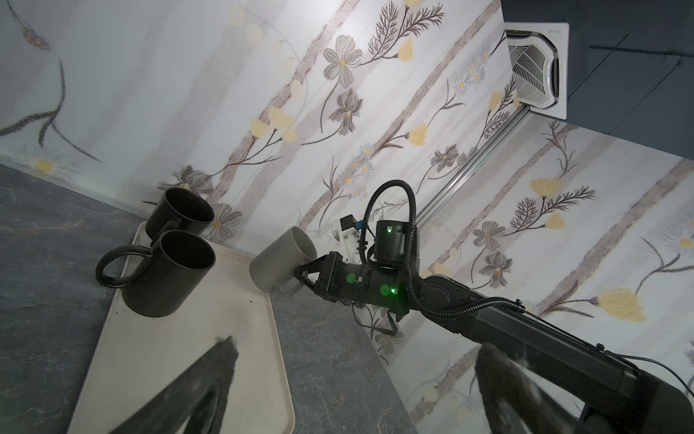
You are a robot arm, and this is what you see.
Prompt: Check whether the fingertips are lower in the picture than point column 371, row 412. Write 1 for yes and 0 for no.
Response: 0.

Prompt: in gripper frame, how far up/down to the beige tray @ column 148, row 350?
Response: The TCP, moving up or down in the gripper frame to center on the beige tray @ column 148, row 350, needs to go 20.6 cm down.

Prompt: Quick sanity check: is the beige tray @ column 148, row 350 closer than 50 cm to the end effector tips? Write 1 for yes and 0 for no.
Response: 1

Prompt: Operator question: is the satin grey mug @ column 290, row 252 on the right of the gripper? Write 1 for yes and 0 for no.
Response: 0

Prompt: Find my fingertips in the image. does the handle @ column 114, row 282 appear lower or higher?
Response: The handle @ column 114, row 282 is higher in the image.

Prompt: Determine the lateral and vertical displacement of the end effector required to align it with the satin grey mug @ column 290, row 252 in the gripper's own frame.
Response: You'd move 11.4 cm to the left and 16.8 cm down.

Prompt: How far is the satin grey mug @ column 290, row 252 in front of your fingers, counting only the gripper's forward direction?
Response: 30.7 cm more.

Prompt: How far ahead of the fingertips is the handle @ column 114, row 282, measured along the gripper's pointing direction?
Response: Around 19.8 cm forward.

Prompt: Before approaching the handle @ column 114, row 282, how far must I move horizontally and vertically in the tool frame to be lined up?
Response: The alignment correction needed for the handle @ column 114, row 282 in the gripper's own frame is 32.5 cm to the left and 13.7 cm down.

